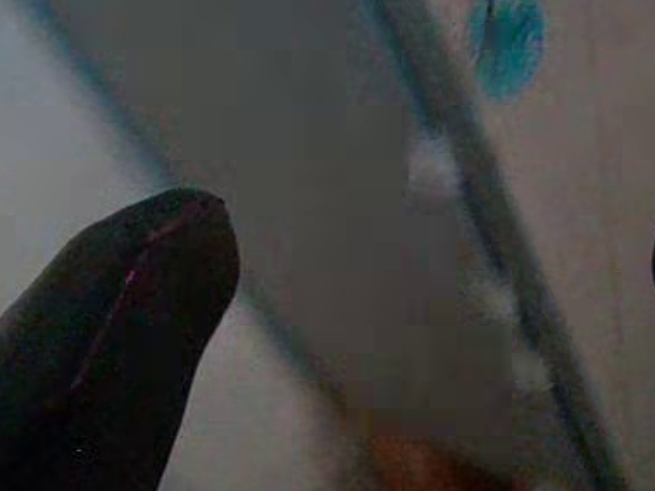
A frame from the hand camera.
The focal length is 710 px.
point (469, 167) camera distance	40.3 cm.
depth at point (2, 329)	7.2 cm.
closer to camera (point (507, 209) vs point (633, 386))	Point (507, 209).
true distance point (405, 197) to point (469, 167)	6.7 cm.
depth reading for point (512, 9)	38.6 cm.
